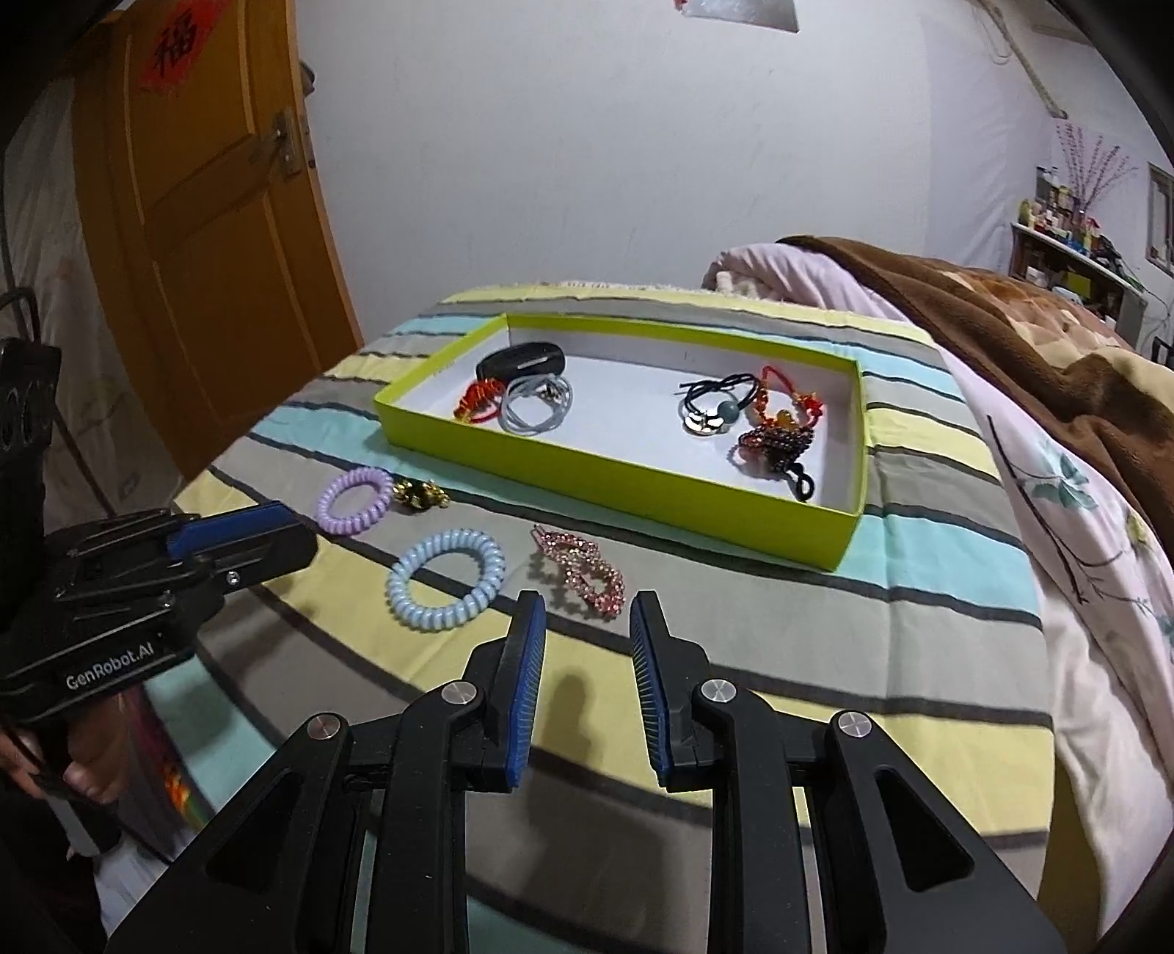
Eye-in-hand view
If the goal is to get the striped cloth at x=923, y=634 farther from the photo's vertical midline, should I tap its right or left side?
=> left
If the robot was trying to centre the striped cloth at x=923, y=634, did its aim overshoot to the left?
=> yes
